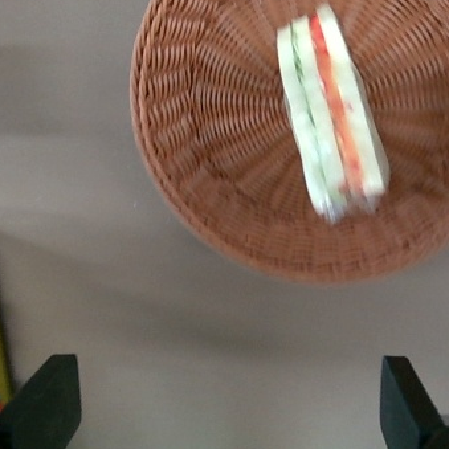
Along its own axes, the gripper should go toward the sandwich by 53 mm to the right and 78 mm up.
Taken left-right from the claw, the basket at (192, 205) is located 55 mm to the left.
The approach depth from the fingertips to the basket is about 283 mm.
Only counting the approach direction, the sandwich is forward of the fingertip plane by 201 mm.
